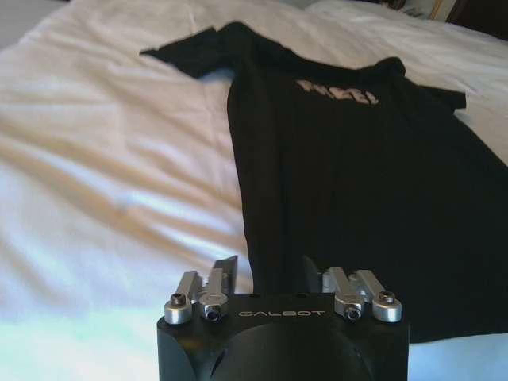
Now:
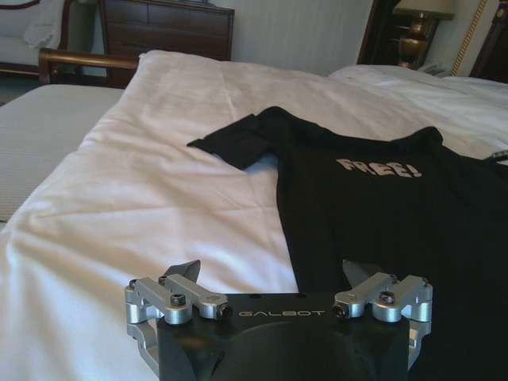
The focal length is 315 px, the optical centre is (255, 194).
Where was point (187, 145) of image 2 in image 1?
[140, 53]
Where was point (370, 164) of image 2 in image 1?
[330, 88]
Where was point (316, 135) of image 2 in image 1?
[278, 55]
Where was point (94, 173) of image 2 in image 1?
[30, 68]
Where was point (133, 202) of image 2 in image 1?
[74, 97]
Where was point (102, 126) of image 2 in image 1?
[44, 27]
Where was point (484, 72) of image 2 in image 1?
[460, 20]
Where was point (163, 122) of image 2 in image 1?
[115, 30]
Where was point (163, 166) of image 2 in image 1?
[110, 69]
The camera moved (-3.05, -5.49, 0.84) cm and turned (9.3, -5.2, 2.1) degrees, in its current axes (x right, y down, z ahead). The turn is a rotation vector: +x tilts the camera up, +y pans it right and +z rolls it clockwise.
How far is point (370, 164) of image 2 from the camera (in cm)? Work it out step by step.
Same point in image 1: (330, 88)
Lens distortion: small
Without the rotation = (330, 88) rotated by (-9.3, 5.2, -2.1) degrees = (354, 137)
Disparity in y = 137 − 164 = -27 px
Pixels from centre = 137 − 194 = -57 px
Depth = (focal length × move down − pixels from centre × move ahead) / disparity = (315 × (-5.49) − (-57) × 0.84) / (-27) = (-1729.35 − (-47.88)) / (-27) = -1681.47 / (-27) = 62.3 cm
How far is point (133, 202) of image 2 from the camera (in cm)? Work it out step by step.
Same point in image 1: (74, 97)
Lens distortion: small
Without the rotation = (74, 97) rotated by (-9.3, 5.2, -2.1) degrees = (113, 159)
Disparity in y = 159 − 202 = -43 px
Pixels from centre = 159 − 194 = -35 px
Depth = (focal length × move down − pixels from centre × move ahead) / disparity = (315 × (-5.49) − (-35) × 0.84) / (-43) = (-1729.35 − (-29.4)) / (-43) = -1699.95 / (-43) = 39.5 cm
